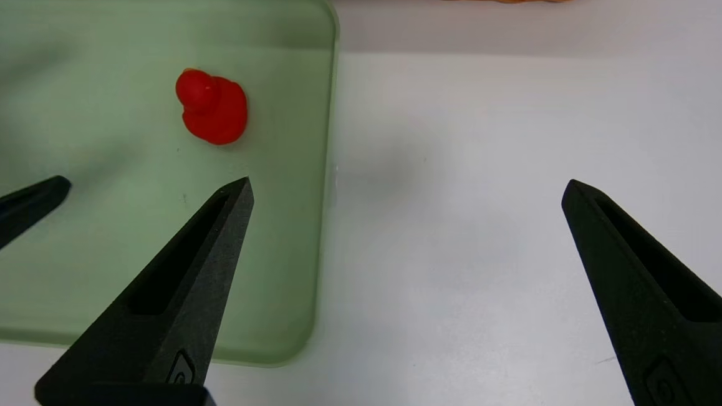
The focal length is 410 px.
the surface at (358,358) distance from viewpoint: 28 centimetres.
the surface at (58,191)–the surface at (611,129) distance: 33 centimetres.
camera-to-surface at (125,60) distance: 31 centimetres.
d(the surface at (125,60), the surface at (128,232)): 13 centimetres.
